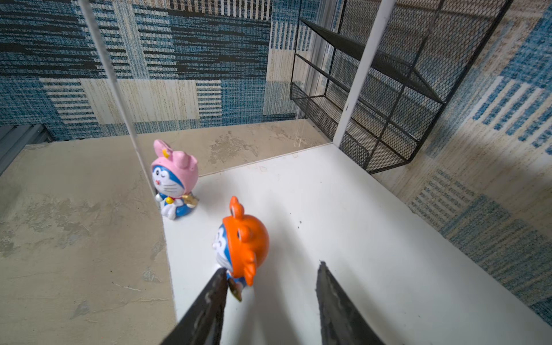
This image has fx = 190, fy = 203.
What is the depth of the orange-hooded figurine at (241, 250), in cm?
9.5
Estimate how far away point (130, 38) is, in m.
0.443
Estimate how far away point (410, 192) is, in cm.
41.8
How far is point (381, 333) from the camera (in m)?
0.106
